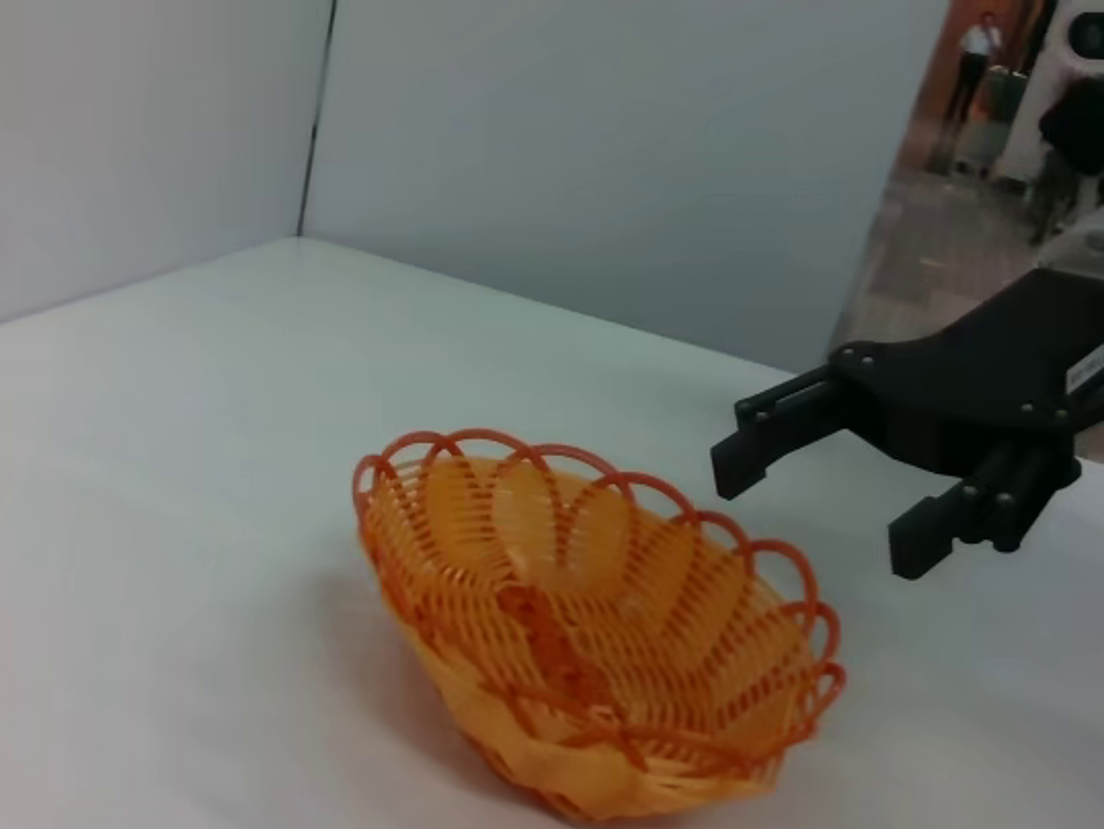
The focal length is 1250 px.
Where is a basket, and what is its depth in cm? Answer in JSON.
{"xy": [592, 616], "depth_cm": 40.0}
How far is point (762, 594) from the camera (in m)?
0.377
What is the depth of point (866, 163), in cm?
75.3
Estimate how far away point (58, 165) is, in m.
0.576
